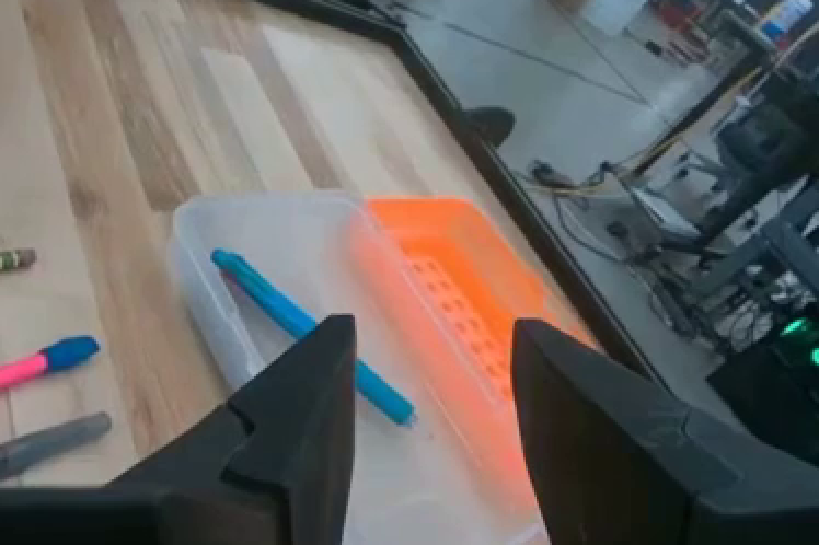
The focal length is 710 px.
**Question:** Along the approach direction, how far must the gripper still advance to reach the blue pen @ (272, 305)?
**Answer:** 23.6 cm forward.

**Question:** How much left-right adjustment before the fingers are lined up with the blue pen @ (272, 305)?
**Answer:** My estimate is 6.1 cm to the left.

